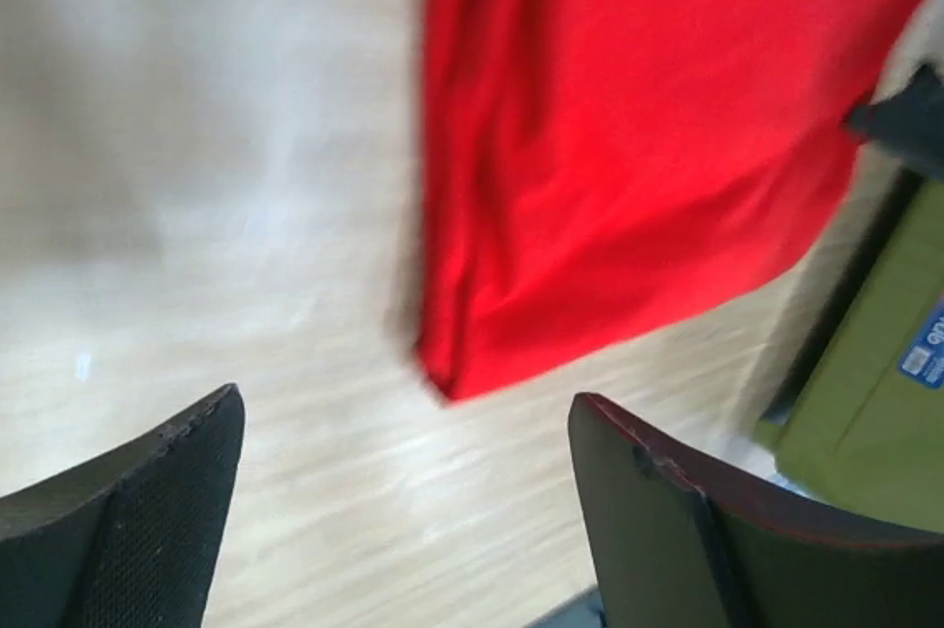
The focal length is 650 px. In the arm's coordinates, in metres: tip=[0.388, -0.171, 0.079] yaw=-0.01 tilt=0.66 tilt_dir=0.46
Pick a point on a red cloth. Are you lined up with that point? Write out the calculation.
Red cloth: pixel (644, 83)
Where the gripper would land, going straight down: (279, 275)
Gap right in the image ≈ 0.125 m
Gap up in the image ≈ 0.044 m
Image right, in the arm's axes = (cos(yaw), sin(yaw)) = (cos(-0.01), sin(-0.01)) = (1.000, -0.010)
Image up, in the arm's axes = (-sin(yaw), cos(yaw)) = (0.010, 1.000)
Move = gap right * image right + gap up * image up = 0.125 * (1.000, -0.010) + 0.044 * (0.010, 1.000) = (0.125, 0.043) m
Goal = tip + move = (0.388, -0.171) + (0.125, 0.043) = (0.513, -0.128) m
Length of the move = sqrt(0.125^2 + 0.043^2) = 0.132 m
Lined up (within 0.02 m)? 0.132 >= 0.02, so no
